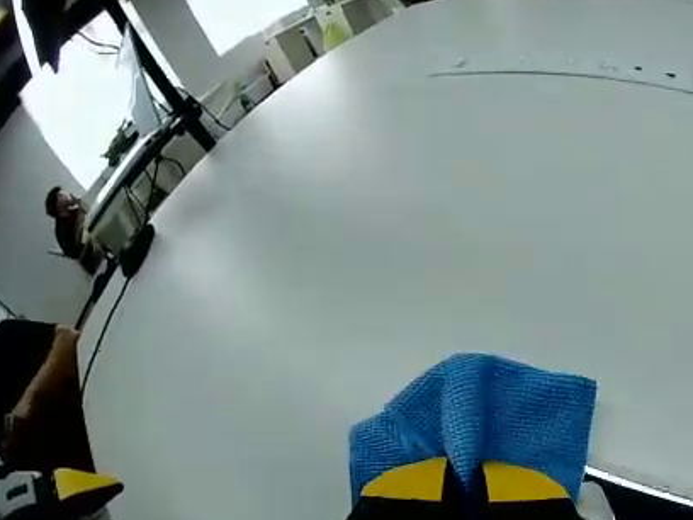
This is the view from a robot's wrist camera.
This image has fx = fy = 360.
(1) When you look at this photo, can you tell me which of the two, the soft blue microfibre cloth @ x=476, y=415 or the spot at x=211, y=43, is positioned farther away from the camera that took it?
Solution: The spot at x=211, y=43
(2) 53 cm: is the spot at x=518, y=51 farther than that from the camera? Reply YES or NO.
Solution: NO
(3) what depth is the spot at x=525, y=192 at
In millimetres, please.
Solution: Approx. 193 mm
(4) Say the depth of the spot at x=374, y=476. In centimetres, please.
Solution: Approx. 11.0 cm
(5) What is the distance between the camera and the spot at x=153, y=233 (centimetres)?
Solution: Approx. 53.7 cm
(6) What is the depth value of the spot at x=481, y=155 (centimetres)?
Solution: Approx. 23.5 cm
